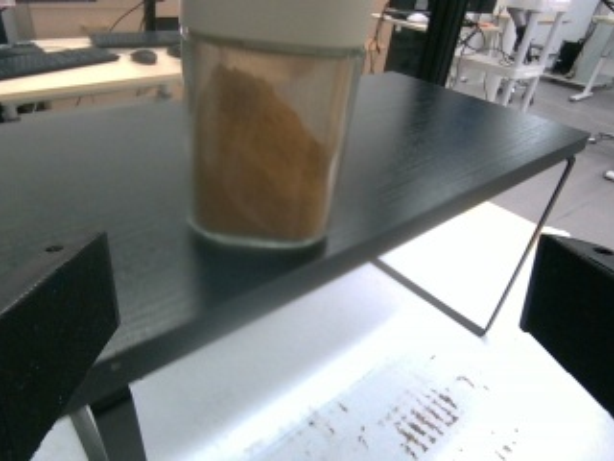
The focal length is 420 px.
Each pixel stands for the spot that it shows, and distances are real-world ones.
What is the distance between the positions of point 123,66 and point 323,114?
4.456 ft

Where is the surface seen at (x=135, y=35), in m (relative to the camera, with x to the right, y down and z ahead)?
(-0.648, -0.734, 1.520)

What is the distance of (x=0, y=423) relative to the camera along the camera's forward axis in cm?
5.4

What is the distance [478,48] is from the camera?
262.5 cm

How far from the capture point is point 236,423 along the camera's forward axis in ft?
1.074

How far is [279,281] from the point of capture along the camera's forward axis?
0.149m

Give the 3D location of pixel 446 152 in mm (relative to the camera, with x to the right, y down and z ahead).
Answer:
(87, -49, 270)

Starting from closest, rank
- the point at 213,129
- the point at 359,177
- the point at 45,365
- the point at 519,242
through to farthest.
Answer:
the point at 45,365, the point at 213,129, the point at 359,177, the point at 519,242

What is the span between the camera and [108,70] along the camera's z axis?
3.972 feet

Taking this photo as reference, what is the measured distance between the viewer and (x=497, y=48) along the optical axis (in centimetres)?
260.2

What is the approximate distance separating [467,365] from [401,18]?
6.641 ft

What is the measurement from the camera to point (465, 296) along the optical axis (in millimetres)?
496

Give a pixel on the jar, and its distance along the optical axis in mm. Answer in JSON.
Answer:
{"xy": [269, 145], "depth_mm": 134}

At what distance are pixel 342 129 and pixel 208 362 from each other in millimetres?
292

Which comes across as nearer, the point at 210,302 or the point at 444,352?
the point at 210,302

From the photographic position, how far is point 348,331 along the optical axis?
426mm

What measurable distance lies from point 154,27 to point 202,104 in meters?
1.765

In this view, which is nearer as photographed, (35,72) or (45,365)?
(45,365)
